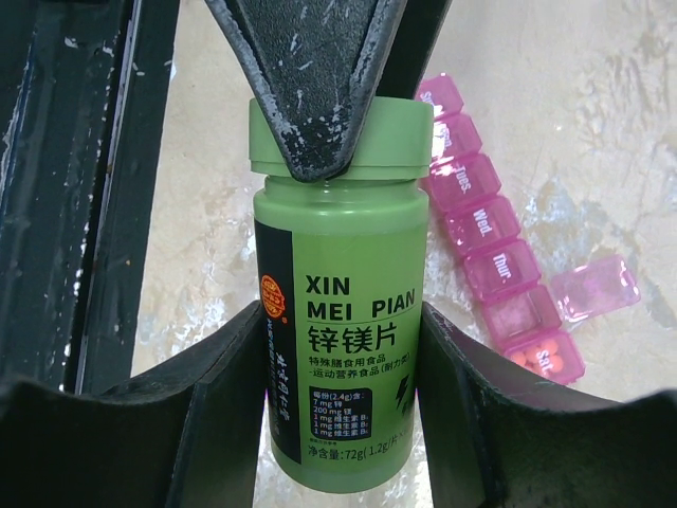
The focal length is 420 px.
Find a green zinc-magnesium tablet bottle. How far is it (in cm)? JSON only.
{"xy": [339, 243], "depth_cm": 9.8}
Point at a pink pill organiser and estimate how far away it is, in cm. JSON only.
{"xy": [497, 265], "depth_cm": 23.9}
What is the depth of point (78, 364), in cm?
27.0
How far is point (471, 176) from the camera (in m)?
0.249
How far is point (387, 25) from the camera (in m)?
0.077
